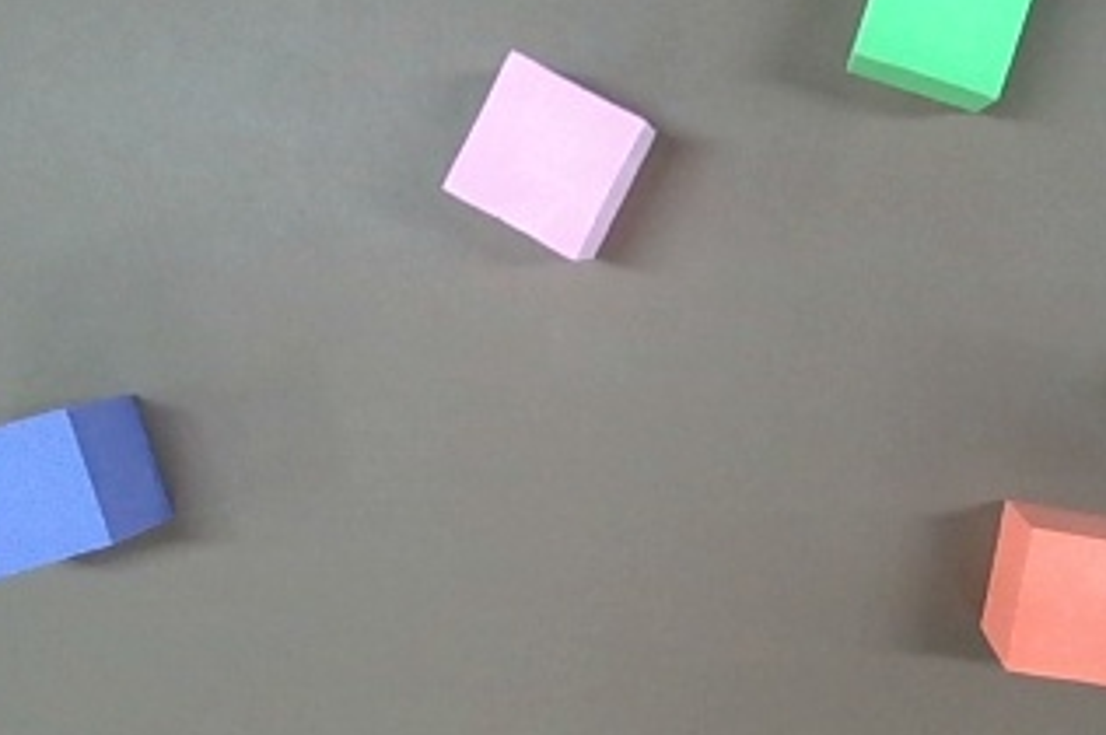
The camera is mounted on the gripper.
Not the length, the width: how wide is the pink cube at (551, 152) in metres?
0.06 m

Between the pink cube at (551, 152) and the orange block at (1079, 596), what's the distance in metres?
0.28 m

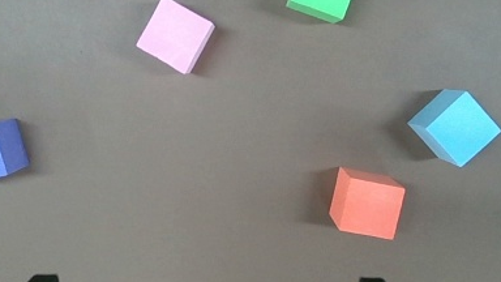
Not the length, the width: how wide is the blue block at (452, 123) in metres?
0.07 m

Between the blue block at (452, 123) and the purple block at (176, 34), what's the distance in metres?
0.31 m

